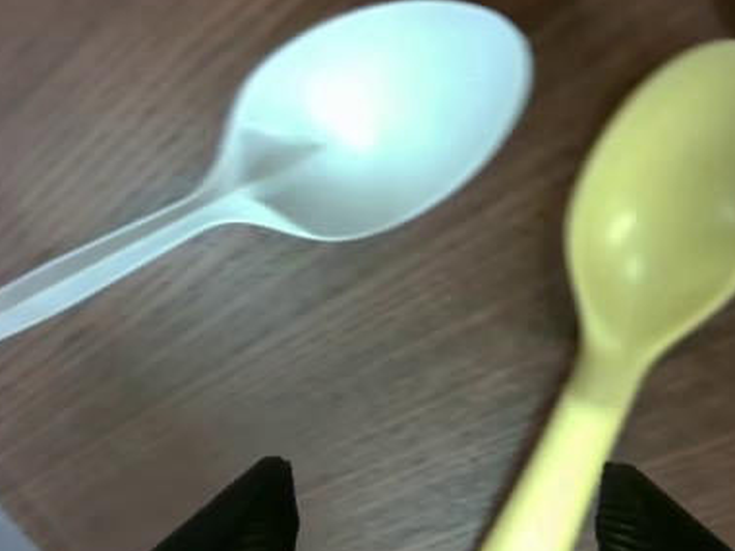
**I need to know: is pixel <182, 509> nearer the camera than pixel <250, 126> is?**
Nope.

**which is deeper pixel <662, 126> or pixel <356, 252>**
Pixel <356, 252>.

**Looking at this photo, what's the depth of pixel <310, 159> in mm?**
120 millimeters.

